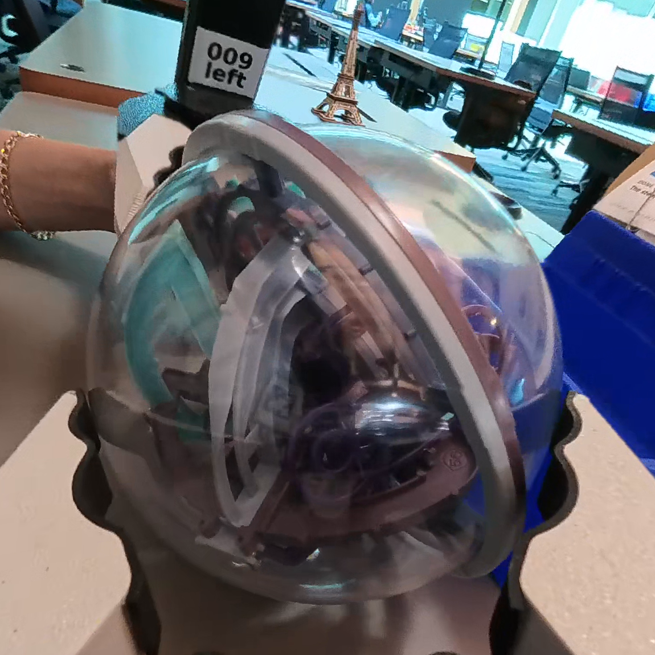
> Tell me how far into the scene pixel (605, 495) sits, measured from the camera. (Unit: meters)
Approximately 0.082m.
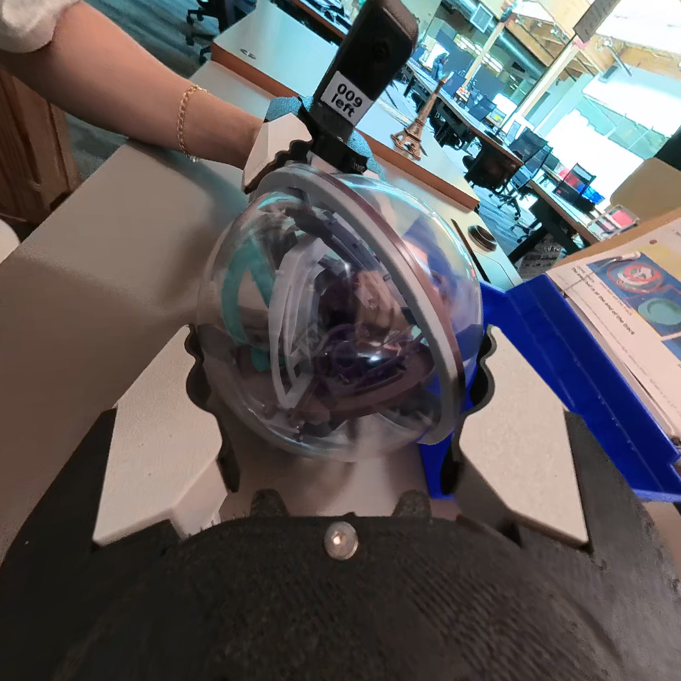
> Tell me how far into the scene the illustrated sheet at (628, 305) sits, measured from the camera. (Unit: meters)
Approximately 0.332m.
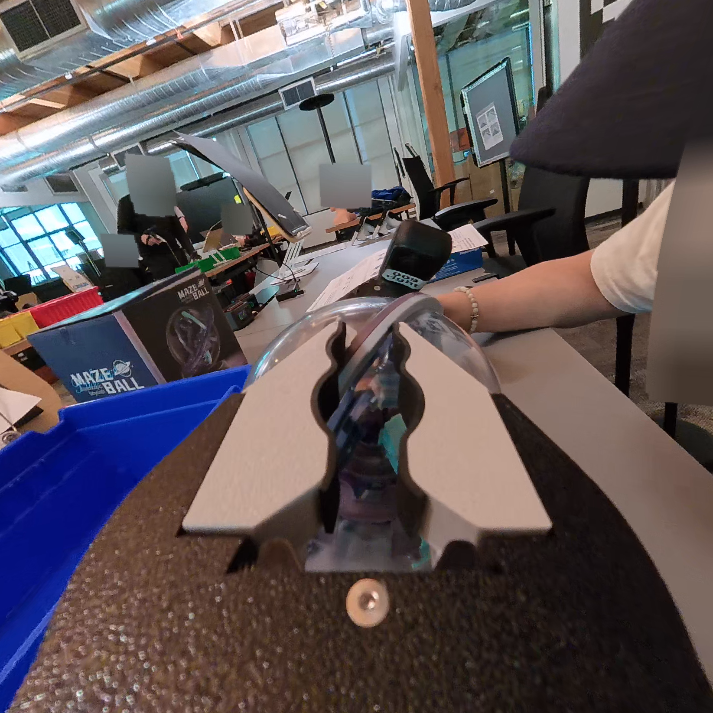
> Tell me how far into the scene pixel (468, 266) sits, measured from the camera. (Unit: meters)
Approximately 0.746m.
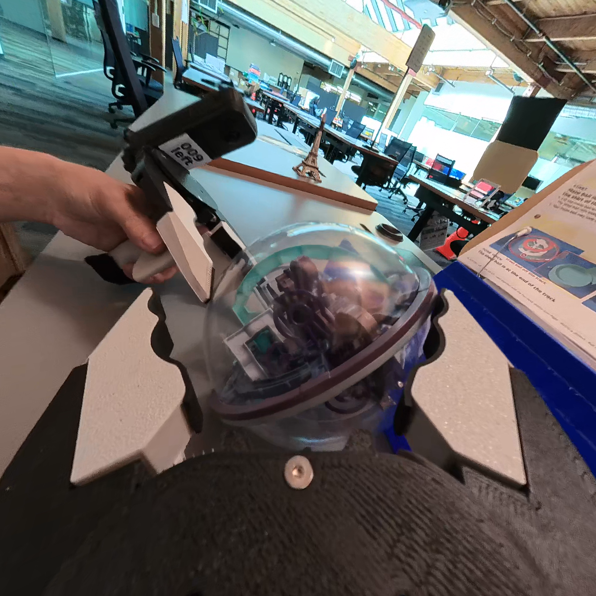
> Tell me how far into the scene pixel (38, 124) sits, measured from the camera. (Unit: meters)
Approximately 2.271m.
